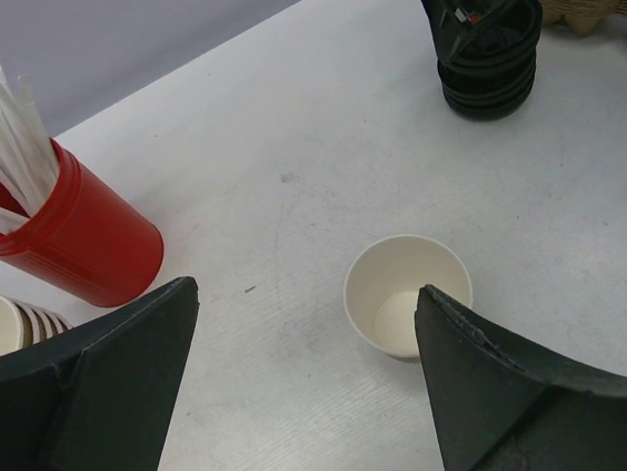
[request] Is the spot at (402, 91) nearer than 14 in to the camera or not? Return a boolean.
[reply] false
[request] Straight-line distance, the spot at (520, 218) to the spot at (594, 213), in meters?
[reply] 0.062 m
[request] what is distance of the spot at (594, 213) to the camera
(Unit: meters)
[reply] 0.385 m
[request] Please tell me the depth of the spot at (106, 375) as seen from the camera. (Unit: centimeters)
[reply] 8.8 cm
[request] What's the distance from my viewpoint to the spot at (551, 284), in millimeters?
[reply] 366 mm
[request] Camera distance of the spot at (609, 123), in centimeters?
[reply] 42.1 cm
